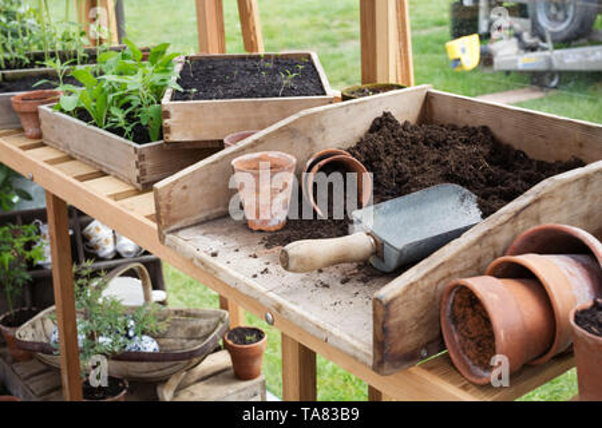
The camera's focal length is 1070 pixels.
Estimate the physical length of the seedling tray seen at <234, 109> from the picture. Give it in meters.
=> 0.31
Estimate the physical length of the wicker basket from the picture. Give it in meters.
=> 0.52
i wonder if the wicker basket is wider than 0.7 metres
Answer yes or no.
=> no
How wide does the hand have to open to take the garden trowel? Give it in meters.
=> 0.09
